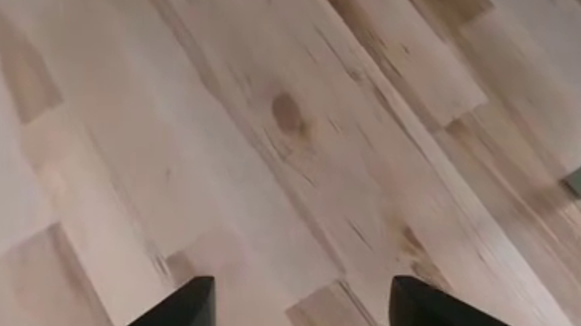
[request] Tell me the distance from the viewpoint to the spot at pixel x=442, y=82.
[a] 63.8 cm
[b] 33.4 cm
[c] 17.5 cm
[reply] [b] 33.4 cm
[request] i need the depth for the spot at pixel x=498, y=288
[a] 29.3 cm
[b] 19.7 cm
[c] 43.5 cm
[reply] [a] 29.3 cm
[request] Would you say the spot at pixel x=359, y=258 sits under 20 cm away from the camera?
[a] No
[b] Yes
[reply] [a] No
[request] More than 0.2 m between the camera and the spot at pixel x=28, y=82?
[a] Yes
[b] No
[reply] [a] Yes
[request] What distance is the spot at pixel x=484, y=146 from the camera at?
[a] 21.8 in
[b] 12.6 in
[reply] [b] 12.6 in
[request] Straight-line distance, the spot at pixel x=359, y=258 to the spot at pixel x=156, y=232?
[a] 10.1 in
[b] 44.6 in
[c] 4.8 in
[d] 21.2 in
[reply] [c] 4.8 in
